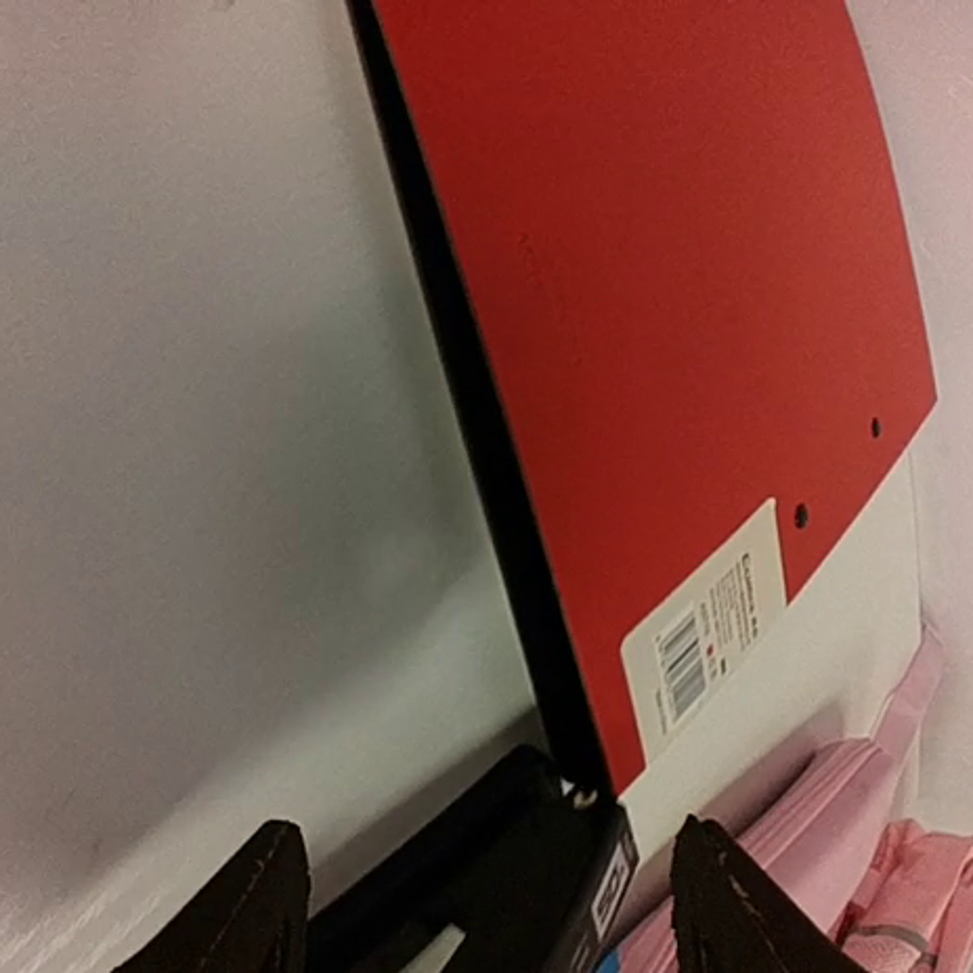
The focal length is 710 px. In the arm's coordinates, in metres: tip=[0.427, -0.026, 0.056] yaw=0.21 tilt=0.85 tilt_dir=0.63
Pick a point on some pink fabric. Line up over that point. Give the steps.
Pink fabric: pixel (925, 902)
Where the gripper would land: (308, 731)
Offset right in the image ≈ 0.339 m
Offset up in the image ≈ -0.238 m
Image right, in the arm's axes = (cos(yaw), sin(yaw)) = (cos(0.21), sin(0.21)) = (0.978, 0.208)
Image up, in the arm's axes = (-sin(yaw), cos(yaw)) = (-0.208, 0.978)
Move = offset right · image right + offset up · image up = 0.339 · (0.978, 0.208) + (-0.238) · (-0.208, 0.978) = (0.381, -0.162) m
New position = tip + move = (0.427, -0.026) + (0.381, -0.162) = (0.808, -0.188) m
Length of the move = √(0.381² + (-0.162)²) = 0.414 m
Lined up before the move (within 0.02 m)? 0.414 ≥ 0.02, so no
